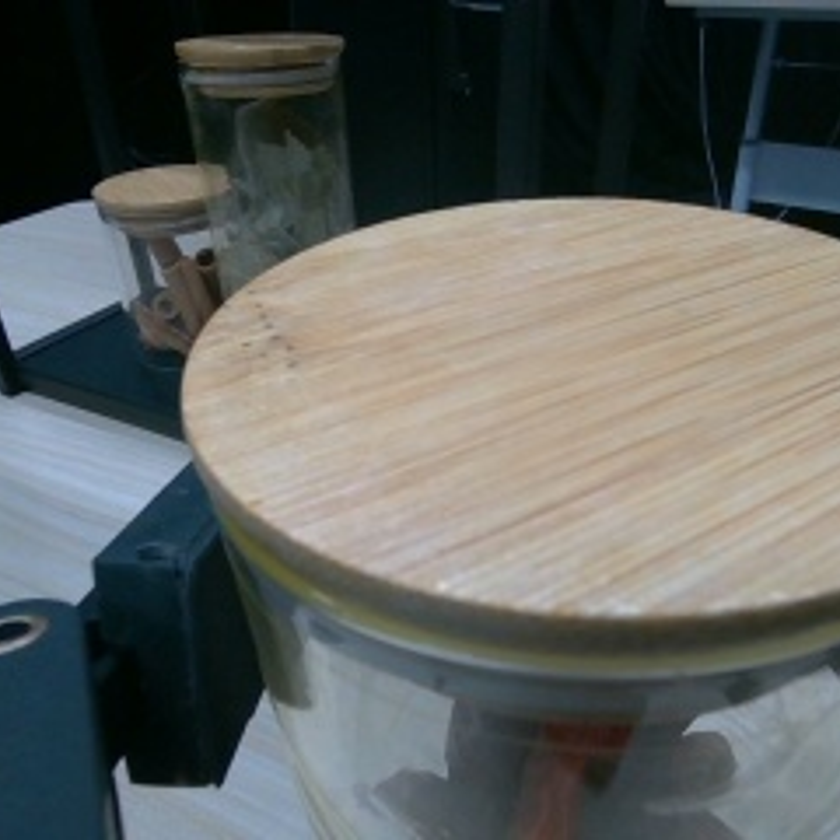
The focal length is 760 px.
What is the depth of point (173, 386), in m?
0.384
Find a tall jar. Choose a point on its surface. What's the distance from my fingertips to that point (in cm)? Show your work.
Where the fingertips would meet: pixel (545, 463), depth: about 11.2 cm
Tall jar: pixel (260, 78), depth: about 29.1 cm
Forward = object depth - fingertip depth = 29.1 - 11.2 = 17.9 cm
Right of the fingertips: about -9.5 cm
Down from the fingertips: about -13.8 cm
Total distance = sqrt(forward^2 + right^2 + down^2) = sqrt(17.9^2 + (-9.5)^2 + (-13.8)^2) = 24.5 cm
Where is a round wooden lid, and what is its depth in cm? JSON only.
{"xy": [603, 432], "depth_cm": 6.2}
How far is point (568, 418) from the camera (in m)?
0.063
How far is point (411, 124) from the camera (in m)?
1.701
